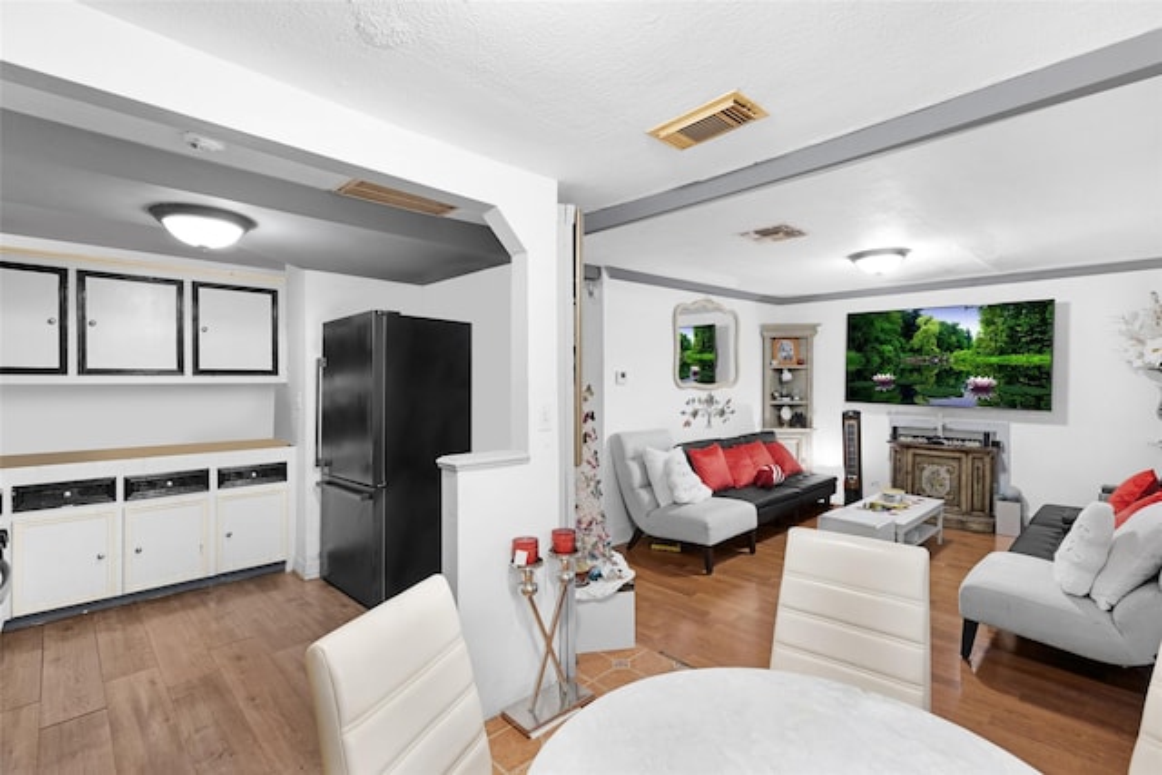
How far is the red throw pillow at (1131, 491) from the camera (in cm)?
361.0
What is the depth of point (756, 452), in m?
5.42
